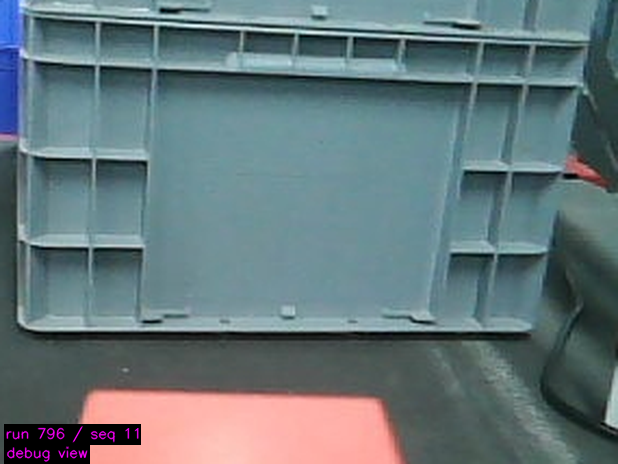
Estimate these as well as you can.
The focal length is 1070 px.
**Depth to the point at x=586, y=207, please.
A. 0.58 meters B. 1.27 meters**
B. 1.27 meters

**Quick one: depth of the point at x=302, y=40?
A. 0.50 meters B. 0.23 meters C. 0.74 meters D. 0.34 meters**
C. 0.74 meters

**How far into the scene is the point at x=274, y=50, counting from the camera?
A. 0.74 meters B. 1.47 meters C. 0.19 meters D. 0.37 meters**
A. 0.74 meters

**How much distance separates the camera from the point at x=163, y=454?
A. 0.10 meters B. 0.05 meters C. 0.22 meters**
A. 0.10 meters

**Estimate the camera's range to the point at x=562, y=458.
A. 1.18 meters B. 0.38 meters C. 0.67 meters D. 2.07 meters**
C. 0.67 meters

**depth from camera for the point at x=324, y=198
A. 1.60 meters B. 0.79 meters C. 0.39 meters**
B. 0.79 meters

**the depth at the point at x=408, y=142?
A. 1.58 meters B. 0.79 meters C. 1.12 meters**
B. 0.79 meters

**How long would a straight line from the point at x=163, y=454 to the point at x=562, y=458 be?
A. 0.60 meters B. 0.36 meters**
A. 0.60 meters

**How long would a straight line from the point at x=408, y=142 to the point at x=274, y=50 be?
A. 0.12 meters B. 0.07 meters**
A. 0.12 meters

